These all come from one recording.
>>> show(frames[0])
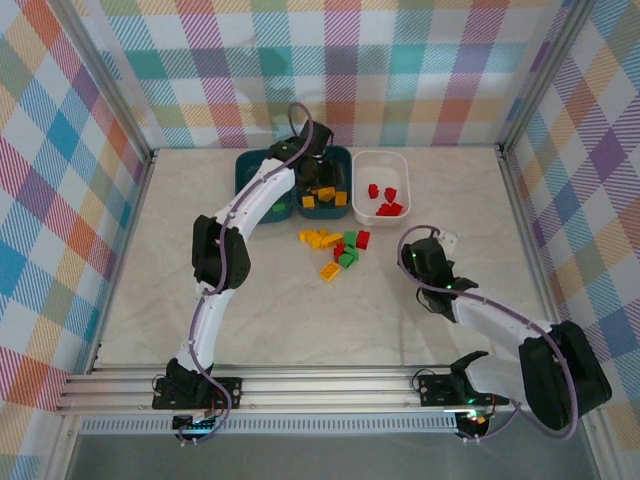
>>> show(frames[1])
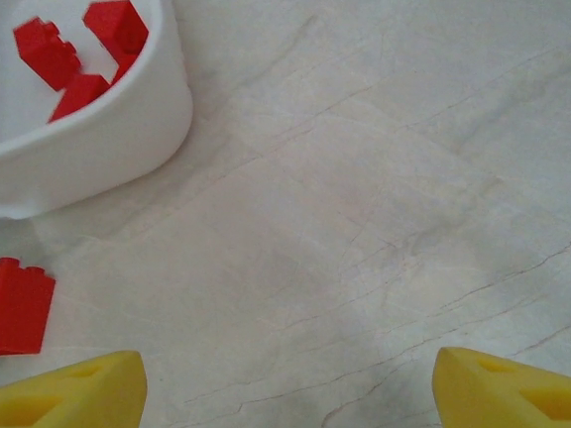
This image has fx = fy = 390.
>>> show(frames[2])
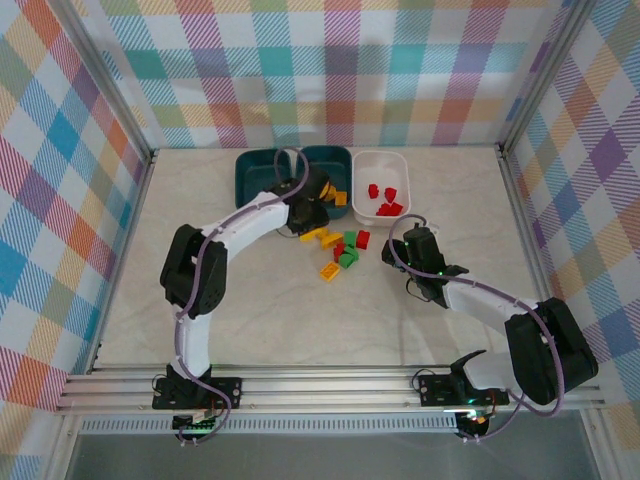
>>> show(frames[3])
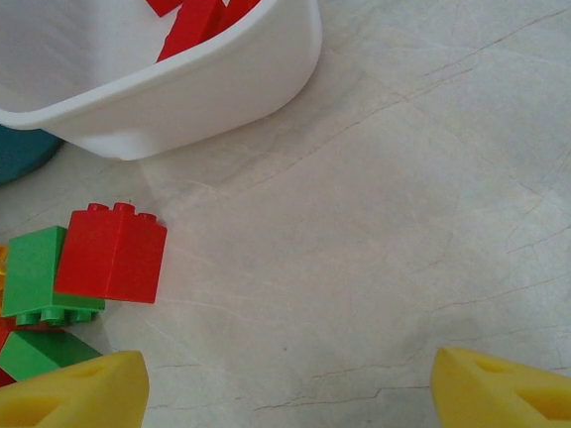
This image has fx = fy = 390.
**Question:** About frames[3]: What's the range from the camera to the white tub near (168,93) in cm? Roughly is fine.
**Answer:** 15 cm

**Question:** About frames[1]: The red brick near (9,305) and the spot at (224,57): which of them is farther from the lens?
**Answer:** the spot at (224,57)

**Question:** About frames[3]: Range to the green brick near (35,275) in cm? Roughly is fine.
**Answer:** 18 cm

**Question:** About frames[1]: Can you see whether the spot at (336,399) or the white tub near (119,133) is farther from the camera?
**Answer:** the white tub near (119,133)

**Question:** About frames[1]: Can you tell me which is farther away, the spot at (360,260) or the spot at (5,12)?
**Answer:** the spot at (5,12)

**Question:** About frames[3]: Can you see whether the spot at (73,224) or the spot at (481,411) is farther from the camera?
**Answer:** the spot at (73,224)

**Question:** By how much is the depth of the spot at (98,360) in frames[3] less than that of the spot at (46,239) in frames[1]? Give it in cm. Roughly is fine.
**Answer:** 14 cm

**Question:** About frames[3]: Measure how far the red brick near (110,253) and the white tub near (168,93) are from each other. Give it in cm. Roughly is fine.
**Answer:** 7 cm

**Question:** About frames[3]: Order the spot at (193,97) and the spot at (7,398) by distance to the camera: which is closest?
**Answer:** the spot at (7,398)

